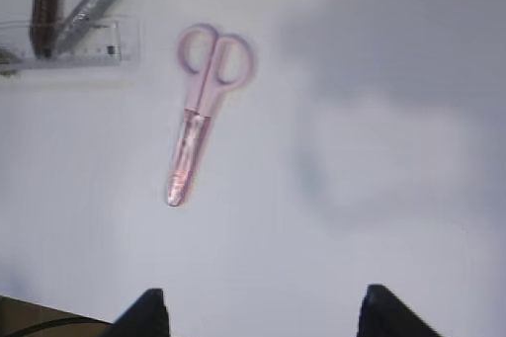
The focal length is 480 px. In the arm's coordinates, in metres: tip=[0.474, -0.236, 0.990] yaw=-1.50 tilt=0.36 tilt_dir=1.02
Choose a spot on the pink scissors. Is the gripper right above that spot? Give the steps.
Pink scissors: at (207, 86)
Where the gripper would land: (345, 174)
Offset right in the image ~ -0.092 m
Offset up in the image ~ 0.055 m
Image right, in the arm's axes = (cos(yaw), sin(yaw)) = (cos(-1.50), sin(-1.50)) = (0.071, -0.997)
Image up, in the arm's axes = (-sin(yaw), cos(yaw)) = (0.997, 0.071)
Move = offset right * image right + offset up * image up = -0.092 * (0.071, -0.997) + 0.055 * (0.997, 0.071) = (0.048, 0.096) m
Target = tip + move = (0.474, -0.236) + (0.048, 0.096) = (0.522, -0.140) m
Length of the move = sqrt(0.048**2 + 0.096**2) = 0.107 m
Lined up (within 0.02 m)? 0.107 >= 0.02, so no
